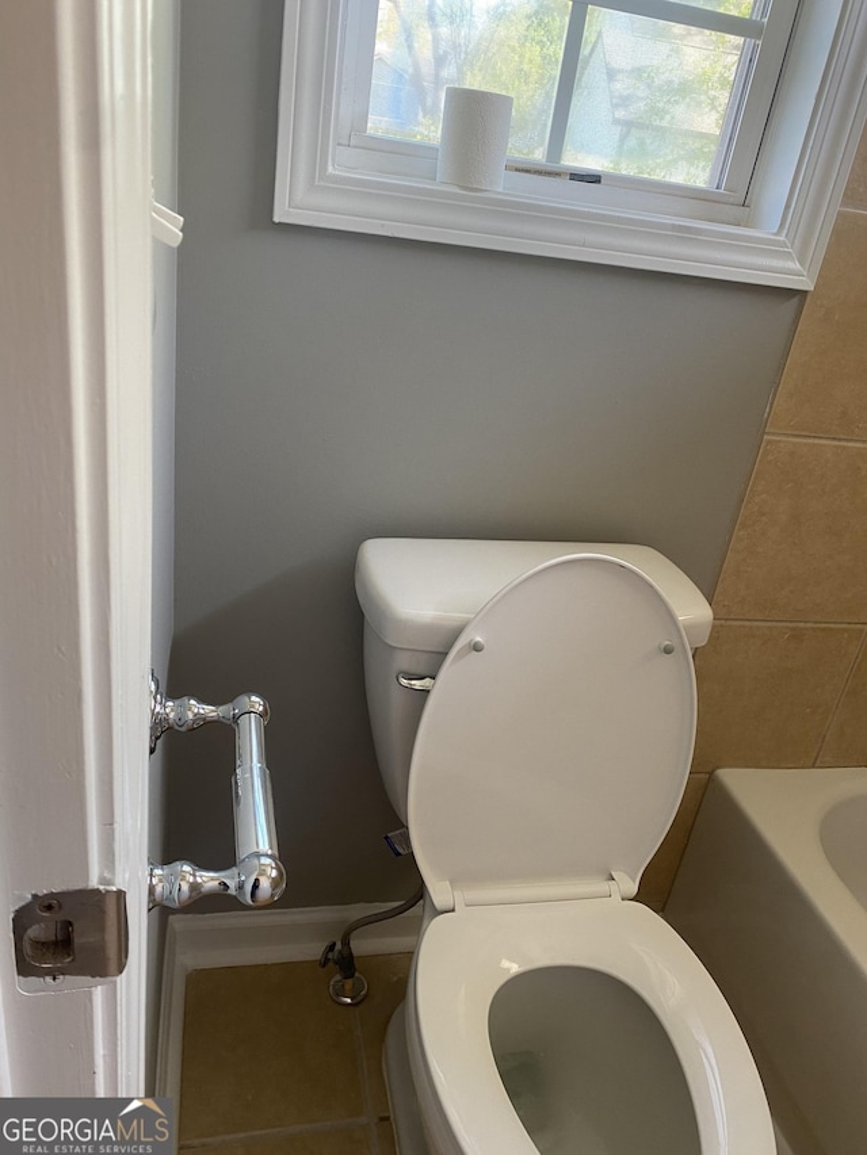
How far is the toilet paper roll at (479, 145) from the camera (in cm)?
102.6
